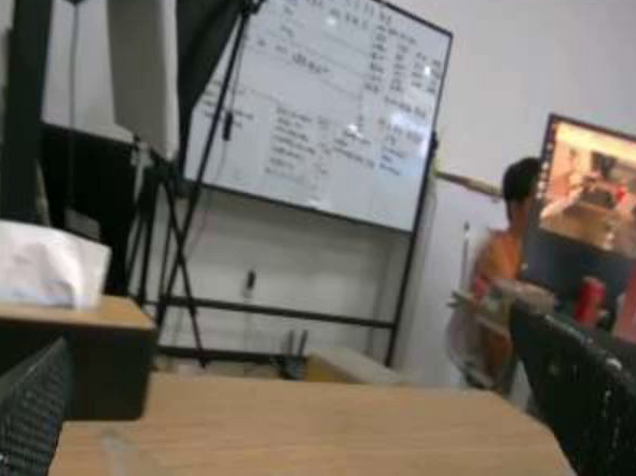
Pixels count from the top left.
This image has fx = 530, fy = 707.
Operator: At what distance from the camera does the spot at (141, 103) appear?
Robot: 119.6 centimetres
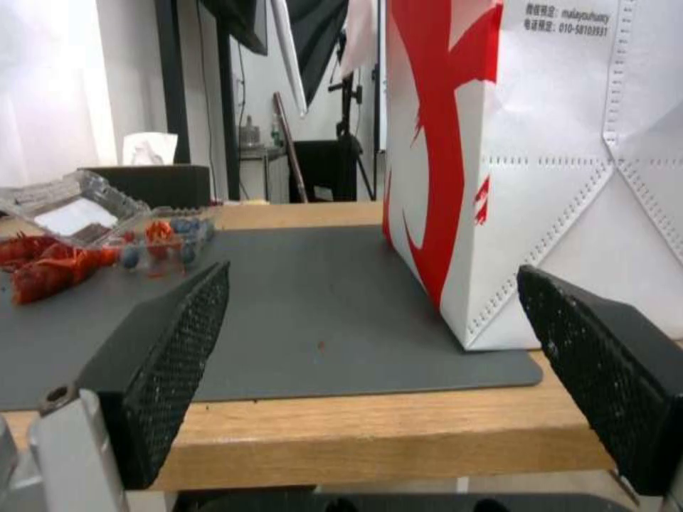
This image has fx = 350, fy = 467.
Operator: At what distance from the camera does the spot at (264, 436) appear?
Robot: 18.2 centimetres
